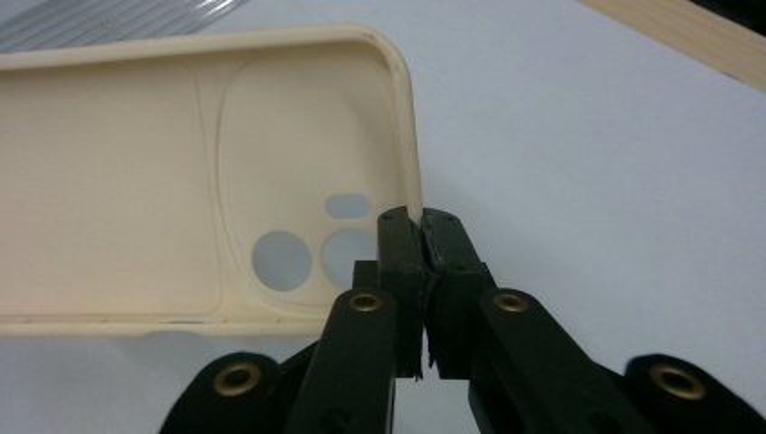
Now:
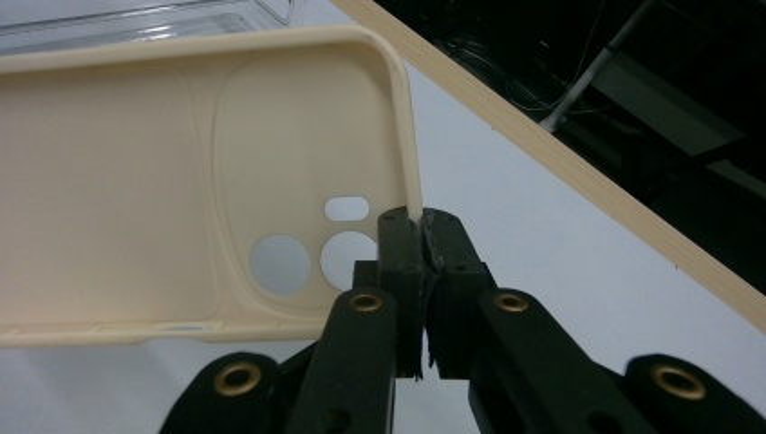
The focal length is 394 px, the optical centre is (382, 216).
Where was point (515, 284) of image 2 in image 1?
[584, 185]
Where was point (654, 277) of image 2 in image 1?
out of view
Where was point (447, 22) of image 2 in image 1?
out of view
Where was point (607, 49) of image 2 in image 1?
out of view
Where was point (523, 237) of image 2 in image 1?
[593, 124]
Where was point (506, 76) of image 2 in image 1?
out of view
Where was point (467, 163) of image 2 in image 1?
[515, 41]
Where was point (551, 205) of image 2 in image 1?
[636, 73]
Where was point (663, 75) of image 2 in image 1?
out of view
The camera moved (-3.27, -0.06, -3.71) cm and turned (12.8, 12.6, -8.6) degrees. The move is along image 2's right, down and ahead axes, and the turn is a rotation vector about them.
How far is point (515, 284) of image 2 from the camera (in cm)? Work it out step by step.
Same point in image 1: (584, 185)
Lens distortion: small
Corrected for the turn = (584, 185) rotated by (-12.8, -12.6, 8.6) degrees = (482, 295)
Shift in x = 482 - 515 = -33 px
Pixels from centre = 482 - 382 = 100 px
Depth = (focal length * move right - pixels from centre * move ahead) / shift = (394 * (-3.27) - 100 * (-3.71)) / (-33) = (-1288.38 - (-371)) / (-33) = -917.38 / (-33) = 27.8 cm
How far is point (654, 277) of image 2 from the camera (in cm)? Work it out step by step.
Same point in image 1: out of view, so can't triangulate
Depth ~ 32.2 cm
